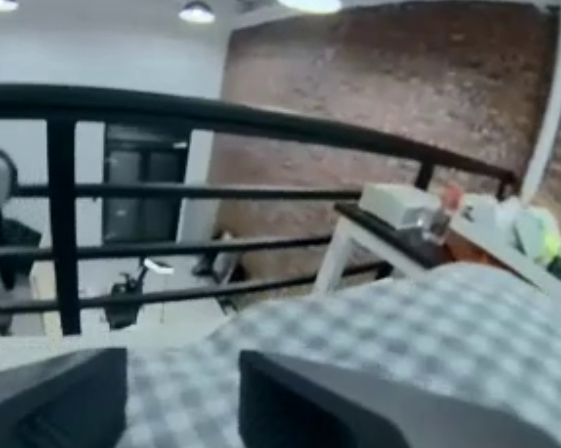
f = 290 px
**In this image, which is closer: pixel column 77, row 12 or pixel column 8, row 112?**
pixel column 8, row 112

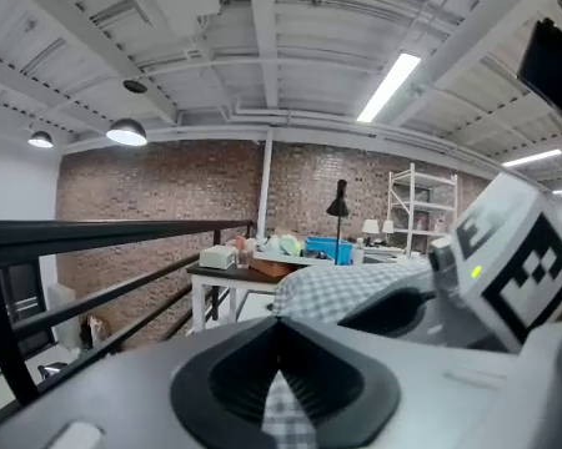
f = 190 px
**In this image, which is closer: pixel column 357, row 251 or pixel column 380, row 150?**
pixel column 357, row 251

